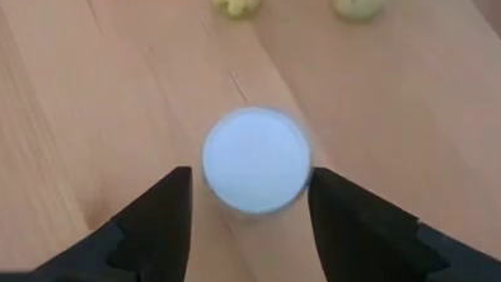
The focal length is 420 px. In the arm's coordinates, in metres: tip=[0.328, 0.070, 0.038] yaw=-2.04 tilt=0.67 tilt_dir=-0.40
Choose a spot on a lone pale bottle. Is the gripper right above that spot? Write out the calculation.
Lone pale bottle: pixel (254, 160)
Spot straight below the gripper: (257, 184)
Error right in the image ≈ -0.001 m
Error up in the image ≈ 0.005 m
Image right, in the arm's axes = (cos(yaw), sin(yaw)) = (cos(-2.04), sin(-2.04)) = (-0.452, -0.892)
Image up, in the arm's axes = (-sin(yaw), cos(yaw)) = (0.892, -0.452)
Move = error right × image right + error up × image up = -0.001 × (-0.452, -0.892) + 0.005 × (0.892, -0.452) = (0.005, -0.001) m
Target = tip + move = (0.328, 0.070) + (0.005, -0.001) = (0.333, 0.069) m
Length of the move = √(0.005² + (-0.001)²) = 0.005 m
Lined up (within 0.02 m)? 0.005 < 0.02, so yes
